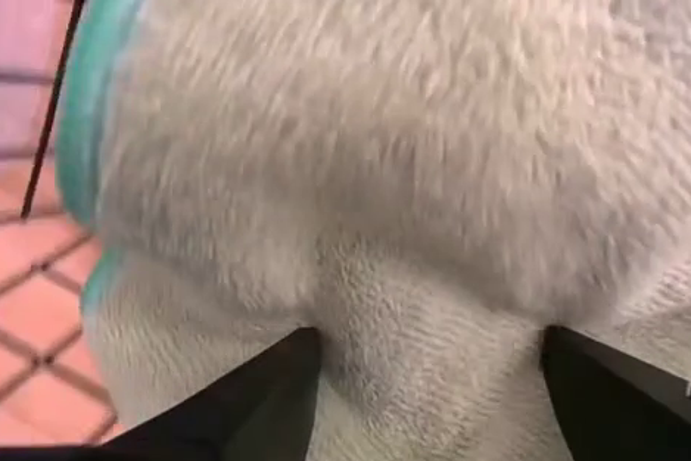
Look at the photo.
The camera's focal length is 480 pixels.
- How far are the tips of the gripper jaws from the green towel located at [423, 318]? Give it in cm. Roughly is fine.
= 1
